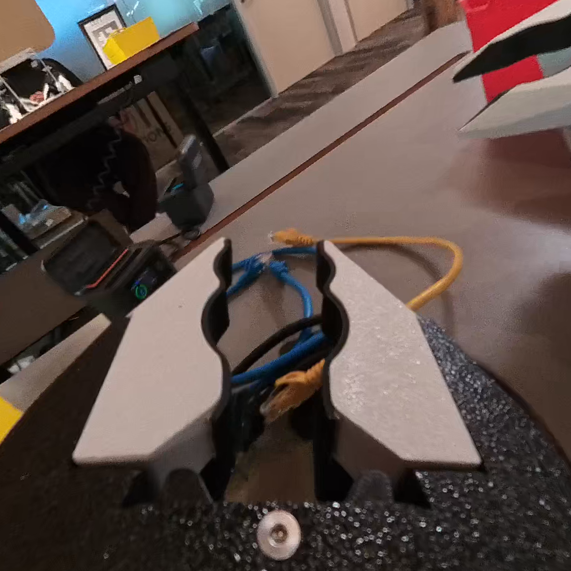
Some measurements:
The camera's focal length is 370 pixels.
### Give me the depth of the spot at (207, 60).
3.565m

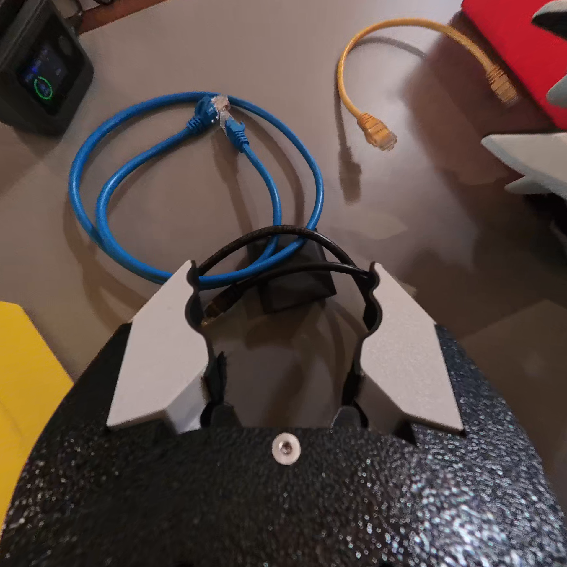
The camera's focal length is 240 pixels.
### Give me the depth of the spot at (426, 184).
0.207m

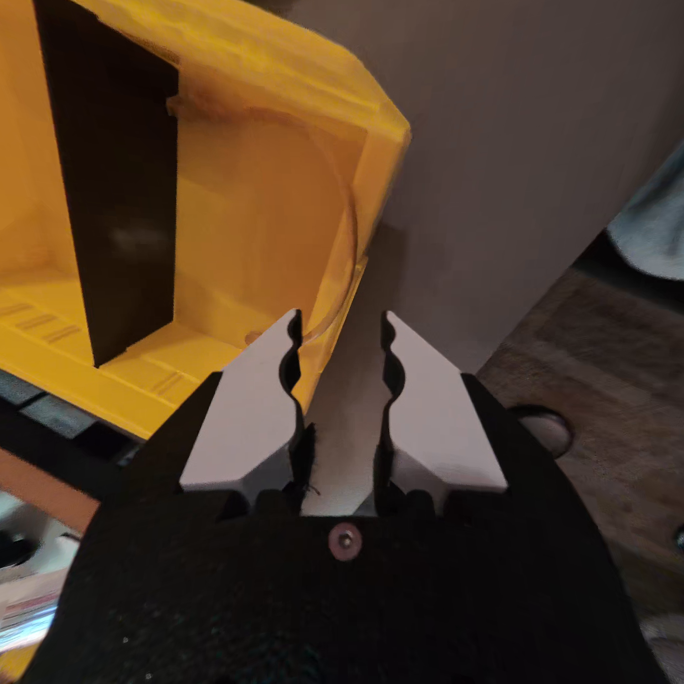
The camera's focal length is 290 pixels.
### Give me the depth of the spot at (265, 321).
0.246m

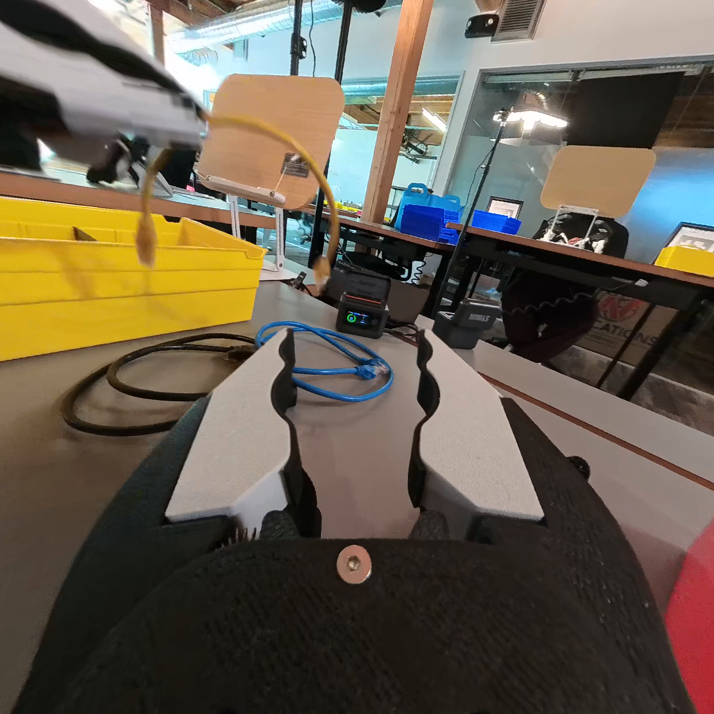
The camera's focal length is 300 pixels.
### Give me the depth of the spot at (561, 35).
2.759m

